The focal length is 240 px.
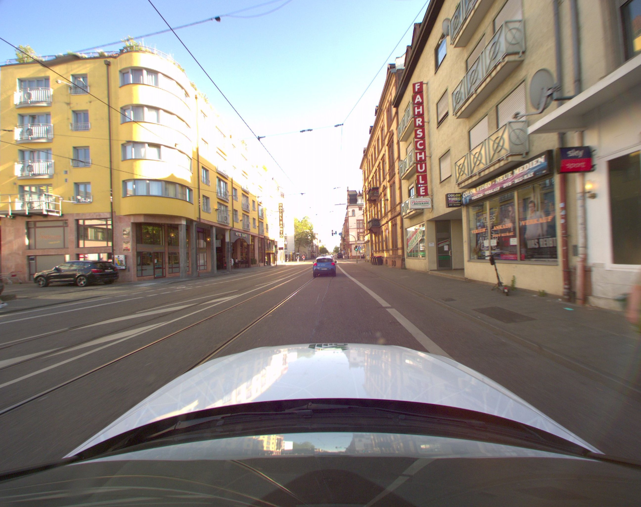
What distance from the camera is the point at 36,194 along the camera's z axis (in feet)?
61.6

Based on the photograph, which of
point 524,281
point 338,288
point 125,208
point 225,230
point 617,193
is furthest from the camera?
point 225,230

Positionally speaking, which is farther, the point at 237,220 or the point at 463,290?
the point at 237,220

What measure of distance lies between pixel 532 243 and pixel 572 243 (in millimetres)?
1701

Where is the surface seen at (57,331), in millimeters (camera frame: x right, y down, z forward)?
(-6471, 1901, 5814)

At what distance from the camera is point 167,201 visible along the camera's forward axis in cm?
1838

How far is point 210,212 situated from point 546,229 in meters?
24.9

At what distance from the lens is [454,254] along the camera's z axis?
14573mm

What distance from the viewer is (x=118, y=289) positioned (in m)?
14.7

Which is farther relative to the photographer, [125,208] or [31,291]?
[125,208]

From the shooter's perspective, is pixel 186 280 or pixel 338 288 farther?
pixel 186 280

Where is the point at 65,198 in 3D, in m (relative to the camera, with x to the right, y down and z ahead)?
(-19.75, -3.99, 18.25)

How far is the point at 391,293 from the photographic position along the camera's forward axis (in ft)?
30.9

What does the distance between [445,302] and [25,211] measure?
28.9 metres

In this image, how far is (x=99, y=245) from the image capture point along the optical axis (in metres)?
20.3

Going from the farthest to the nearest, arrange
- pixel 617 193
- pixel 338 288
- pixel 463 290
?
1. pixel 338 288
2. pixel 463 290
3. pixel 617 193

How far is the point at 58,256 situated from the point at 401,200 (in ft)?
88.6

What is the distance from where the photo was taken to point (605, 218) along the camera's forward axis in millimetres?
4975

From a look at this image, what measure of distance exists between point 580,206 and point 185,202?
2258 cm

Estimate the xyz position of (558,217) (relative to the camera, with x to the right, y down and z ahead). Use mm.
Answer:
(5720, -841, 5869)

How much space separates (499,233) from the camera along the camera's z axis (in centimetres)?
828

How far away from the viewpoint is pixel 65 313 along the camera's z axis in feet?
27.4

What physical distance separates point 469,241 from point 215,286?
1375 cm
